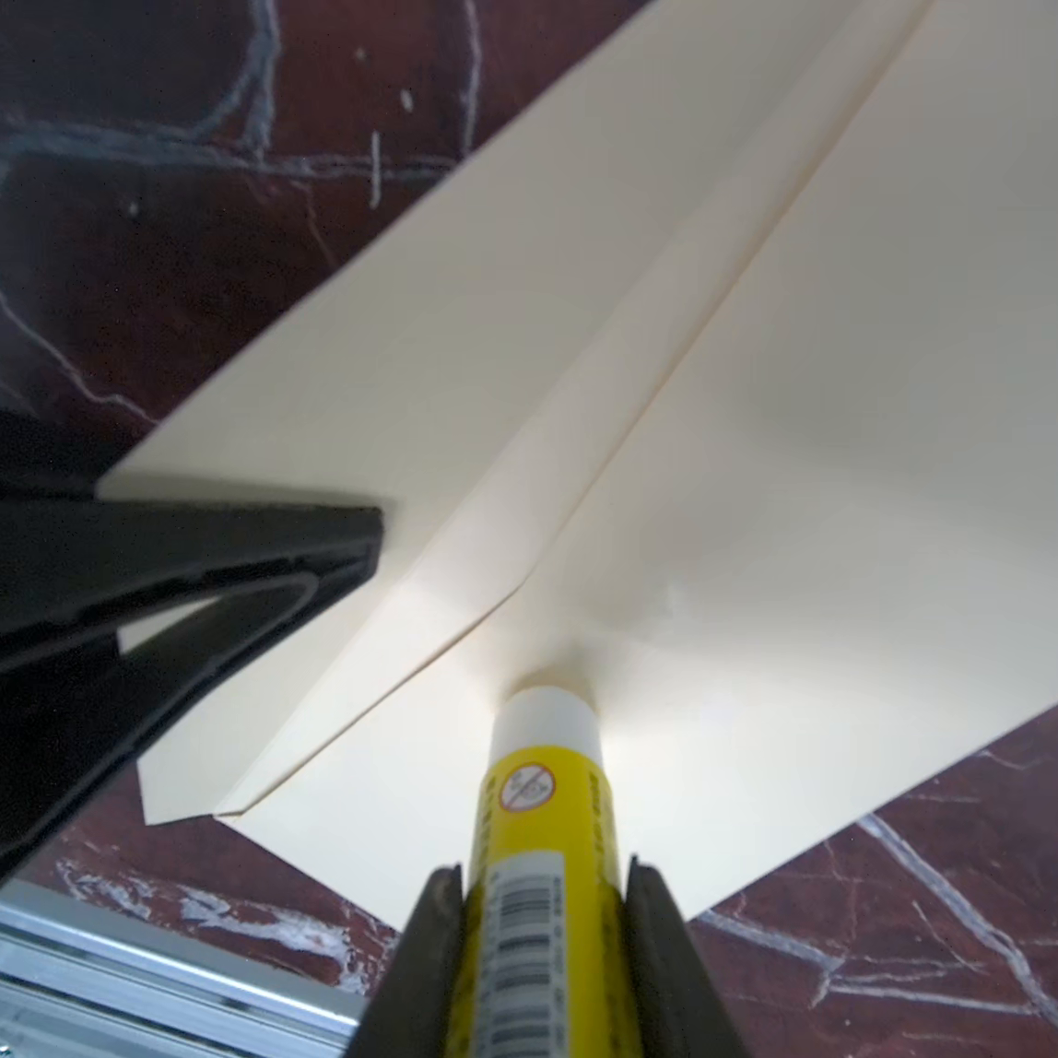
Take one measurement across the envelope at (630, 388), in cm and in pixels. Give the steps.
Actual size ≈ 14.4 cm
Opposite edges: (489, 144), (873, 808)
Apparent size = √((873 - 489)² + (808 - 144)²) = 767 px
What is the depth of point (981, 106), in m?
0.082
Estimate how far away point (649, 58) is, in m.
0.084
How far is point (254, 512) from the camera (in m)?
0.091
